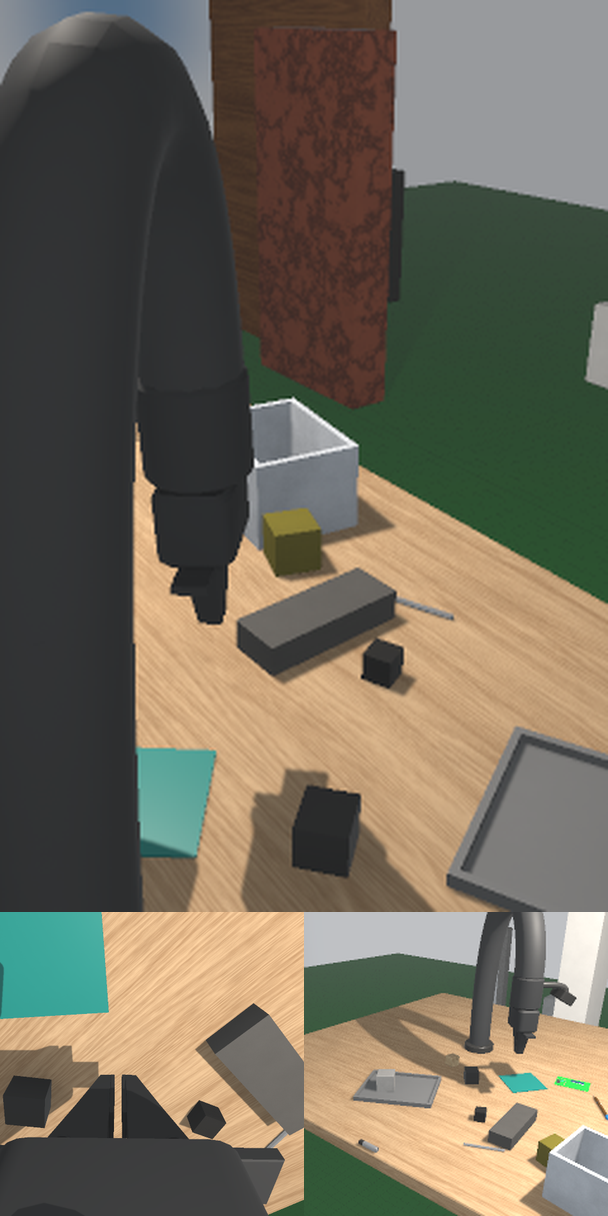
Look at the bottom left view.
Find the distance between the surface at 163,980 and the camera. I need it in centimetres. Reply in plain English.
From the lens, the surface at 163,980 is about 23.1 centimetres away.
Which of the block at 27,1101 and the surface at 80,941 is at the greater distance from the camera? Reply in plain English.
Between the surface at 80,941 and the block at 27,1101, the one that lies farther from the camera is the block at 27,1101.
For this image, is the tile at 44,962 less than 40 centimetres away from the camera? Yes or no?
yes
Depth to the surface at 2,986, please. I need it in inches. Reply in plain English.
The surface at 2,986 sits 8.3 inches from the camera.
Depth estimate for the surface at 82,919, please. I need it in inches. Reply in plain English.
The distance from the camera to the surface at 82,919 is 7.8 inches.
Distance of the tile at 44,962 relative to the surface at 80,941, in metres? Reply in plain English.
The 3D distance between the surface at 80,941 and the tile at 44,962 comes to 0.033 metres.
